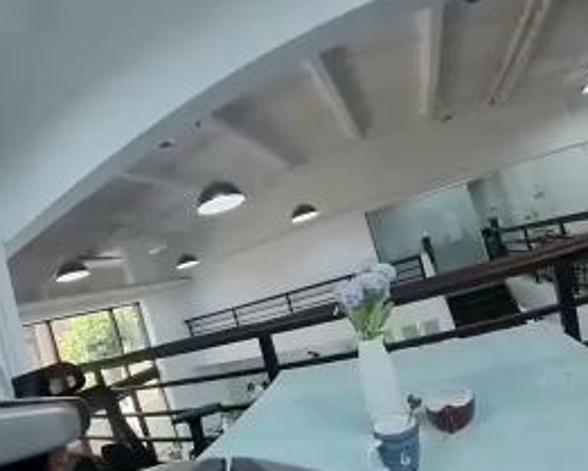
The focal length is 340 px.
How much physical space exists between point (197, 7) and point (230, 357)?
15.140 feet

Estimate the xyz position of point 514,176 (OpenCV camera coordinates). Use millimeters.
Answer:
(4097, -1149, 6047)

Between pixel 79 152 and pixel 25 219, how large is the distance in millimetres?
827

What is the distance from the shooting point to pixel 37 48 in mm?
2245

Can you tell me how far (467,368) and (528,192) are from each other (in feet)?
21.065

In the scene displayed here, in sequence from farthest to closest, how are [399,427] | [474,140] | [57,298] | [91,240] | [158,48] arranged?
[474,140]
[91,240]
[57,298]
[158,48]
[399,427]

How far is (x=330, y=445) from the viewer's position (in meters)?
0.693

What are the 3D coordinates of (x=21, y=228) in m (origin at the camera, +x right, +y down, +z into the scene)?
(-2.175, -0.120, 2.215)

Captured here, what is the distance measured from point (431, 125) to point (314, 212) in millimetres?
2766

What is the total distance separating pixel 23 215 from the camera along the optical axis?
86.99 inches

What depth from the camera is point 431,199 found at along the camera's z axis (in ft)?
21.661

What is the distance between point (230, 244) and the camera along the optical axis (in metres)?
6.812

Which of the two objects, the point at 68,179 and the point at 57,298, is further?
the point at 57,298

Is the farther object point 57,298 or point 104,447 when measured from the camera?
point 57,298

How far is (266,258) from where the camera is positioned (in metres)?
6.957

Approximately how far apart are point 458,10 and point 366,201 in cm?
366.9

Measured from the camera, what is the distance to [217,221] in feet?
22.181

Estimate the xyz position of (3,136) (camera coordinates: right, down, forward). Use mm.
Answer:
(-2571, -1011, 2392)

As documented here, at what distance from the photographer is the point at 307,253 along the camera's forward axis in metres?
6.802

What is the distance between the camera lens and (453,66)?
491.9cm

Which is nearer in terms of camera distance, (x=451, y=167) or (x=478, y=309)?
(x=478, y=309)

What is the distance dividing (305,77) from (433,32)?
171.8 cm

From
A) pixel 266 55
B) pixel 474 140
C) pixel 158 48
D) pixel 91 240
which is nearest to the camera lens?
pixel 266 55
